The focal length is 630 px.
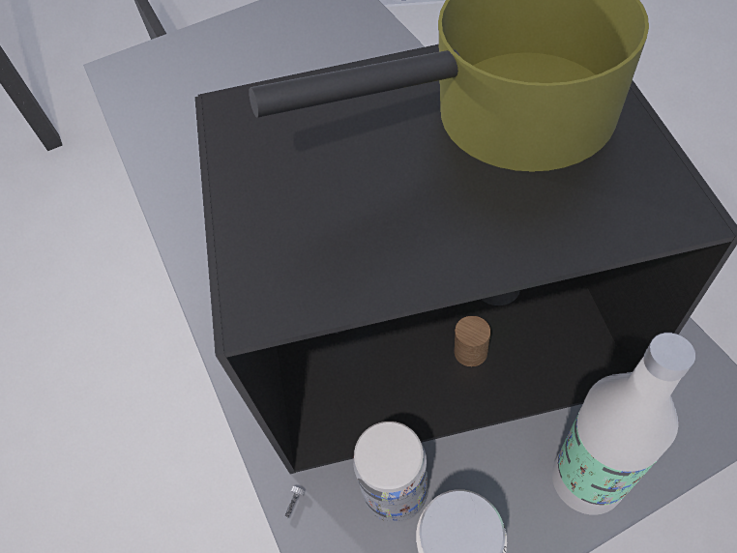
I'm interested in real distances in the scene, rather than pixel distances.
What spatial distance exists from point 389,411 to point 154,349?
3.409 ft

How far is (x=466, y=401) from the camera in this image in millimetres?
745

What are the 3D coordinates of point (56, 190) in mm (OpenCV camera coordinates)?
(-979, -269, 1972)

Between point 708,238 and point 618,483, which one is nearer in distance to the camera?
point 708,238

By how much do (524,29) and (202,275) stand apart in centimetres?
53.5

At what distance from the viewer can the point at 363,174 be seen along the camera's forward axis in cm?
57.1

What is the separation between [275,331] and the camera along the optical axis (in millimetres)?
485

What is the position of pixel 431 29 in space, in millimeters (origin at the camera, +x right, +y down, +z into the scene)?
(229, -892, 2269)

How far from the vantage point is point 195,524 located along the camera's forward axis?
53.26 inches

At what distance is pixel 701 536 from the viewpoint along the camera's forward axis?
1252 millimetres

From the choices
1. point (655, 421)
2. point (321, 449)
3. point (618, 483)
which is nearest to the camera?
point (655, 421)

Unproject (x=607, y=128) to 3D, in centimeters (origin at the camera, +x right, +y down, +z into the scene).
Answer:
(20.7, -12.8, 54.2)

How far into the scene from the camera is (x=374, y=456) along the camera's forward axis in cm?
59.8

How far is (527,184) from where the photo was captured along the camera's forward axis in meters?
0.547

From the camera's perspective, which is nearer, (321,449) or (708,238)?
(708,238)

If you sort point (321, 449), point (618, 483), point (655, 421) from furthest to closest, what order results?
point (321, 449)
point (618, 483)
point (655, 421)

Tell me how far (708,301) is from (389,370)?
1.122 m

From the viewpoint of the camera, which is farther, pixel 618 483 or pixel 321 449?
pixel 321 449

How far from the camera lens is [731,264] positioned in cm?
160.2

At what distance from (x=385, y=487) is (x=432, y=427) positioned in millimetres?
162

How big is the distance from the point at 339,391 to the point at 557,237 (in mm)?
361

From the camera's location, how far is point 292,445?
733 mm

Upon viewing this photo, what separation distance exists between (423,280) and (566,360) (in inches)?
13.54
